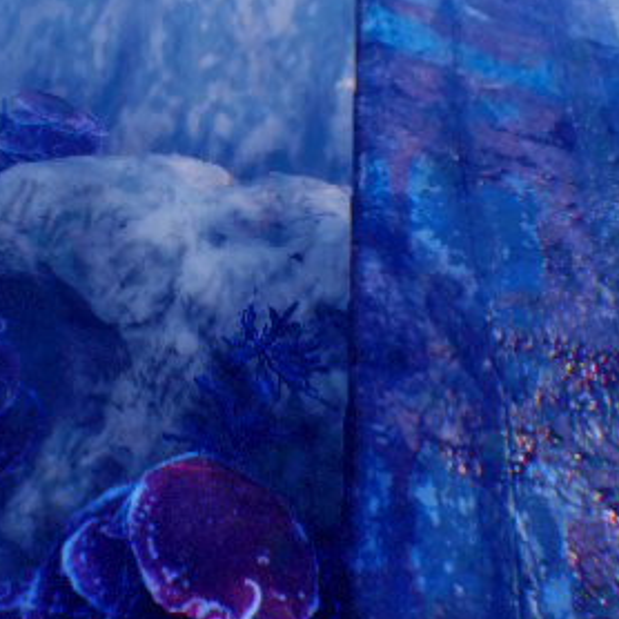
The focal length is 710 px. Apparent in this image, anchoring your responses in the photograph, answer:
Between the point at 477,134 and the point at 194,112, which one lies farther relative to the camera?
the point at 194,112

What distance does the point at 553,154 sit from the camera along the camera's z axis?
4572mm

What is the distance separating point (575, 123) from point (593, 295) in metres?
1.16

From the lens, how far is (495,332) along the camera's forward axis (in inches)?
158

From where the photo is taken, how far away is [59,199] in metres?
4.56

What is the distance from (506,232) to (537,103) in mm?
1012

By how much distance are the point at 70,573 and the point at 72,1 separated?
5.43 m

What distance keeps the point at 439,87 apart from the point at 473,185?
0.65 m

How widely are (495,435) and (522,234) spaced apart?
1169mm

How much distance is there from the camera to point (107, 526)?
140 inches

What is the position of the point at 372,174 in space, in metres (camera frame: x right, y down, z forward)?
(0.34, -0.77, 4.00)

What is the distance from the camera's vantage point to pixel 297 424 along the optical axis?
434 cm

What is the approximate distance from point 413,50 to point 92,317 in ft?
8.71

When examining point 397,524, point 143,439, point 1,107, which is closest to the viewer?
point 397,524

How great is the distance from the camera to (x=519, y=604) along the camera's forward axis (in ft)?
12.0

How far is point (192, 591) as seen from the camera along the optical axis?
3.07m

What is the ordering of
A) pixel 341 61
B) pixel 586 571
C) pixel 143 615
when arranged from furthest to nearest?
pixel 341 61 → pixel 586 571 → pixel 143 615

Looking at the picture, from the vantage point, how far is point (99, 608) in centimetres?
337

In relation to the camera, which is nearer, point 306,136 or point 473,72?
point 473,72

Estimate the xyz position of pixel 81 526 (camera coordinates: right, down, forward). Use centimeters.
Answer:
(-122, 112, 382)

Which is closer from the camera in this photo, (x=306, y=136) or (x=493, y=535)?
(x=493, y=535)

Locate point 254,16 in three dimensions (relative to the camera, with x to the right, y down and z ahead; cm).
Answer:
(-55, -296, 682)

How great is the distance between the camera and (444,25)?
4.53 meters
